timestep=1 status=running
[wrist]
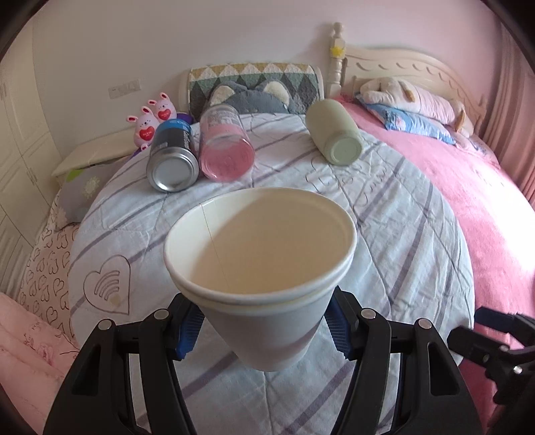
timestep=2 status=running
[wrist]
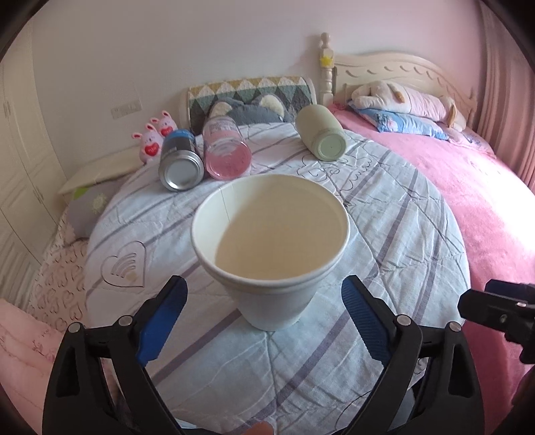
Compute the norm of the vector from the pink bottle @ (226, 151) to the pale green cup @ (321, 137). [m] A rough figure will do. ~0.15 m
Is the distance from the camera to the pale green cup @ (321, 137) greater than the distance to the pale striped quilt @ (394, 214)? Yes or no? yes
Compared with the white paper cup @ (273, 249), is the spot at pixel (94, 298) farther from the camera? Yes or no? yes
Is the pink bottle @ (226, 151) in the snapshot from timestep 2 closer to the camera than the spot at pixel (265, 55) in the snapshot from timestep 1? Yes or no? yes
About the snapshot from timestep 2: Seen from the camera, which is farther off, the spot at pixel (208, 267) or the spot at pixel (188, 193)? the spot at pixel (188, 193)
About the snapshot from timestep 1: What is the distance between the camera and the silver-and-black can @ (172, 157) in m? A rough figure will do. ~0.21 m
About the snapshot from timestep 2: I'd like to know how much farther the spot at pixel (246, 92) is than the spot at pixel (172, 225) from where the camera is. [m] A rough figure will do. ~0.71 m
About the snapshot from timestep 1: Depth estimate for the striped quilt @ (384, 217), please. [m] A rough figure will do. ~0.21 m
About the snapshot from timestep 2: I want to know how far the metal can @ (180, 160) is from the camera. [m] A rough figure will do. ~0.25 m
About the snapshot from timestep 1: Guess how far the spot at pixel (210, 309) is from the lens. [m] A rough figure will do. ~0.06 m
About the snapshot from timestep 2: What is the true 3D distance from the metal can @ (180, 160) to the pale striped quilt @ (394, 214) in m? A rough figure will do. ~0.28 m
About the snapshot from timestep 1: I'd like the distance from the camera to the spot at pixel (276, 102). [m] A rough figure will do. ~0.82 m
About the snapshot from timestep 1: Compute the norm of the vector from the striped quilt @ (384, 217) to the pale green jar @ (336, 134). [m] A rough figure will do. ~0.13 m
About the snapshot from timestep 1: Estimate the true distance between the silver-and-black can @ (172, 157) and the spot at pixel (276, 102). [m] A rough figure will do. ~0.78 m
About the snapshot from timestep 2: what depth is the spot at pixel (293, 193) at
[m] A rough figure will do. ~0.12 m
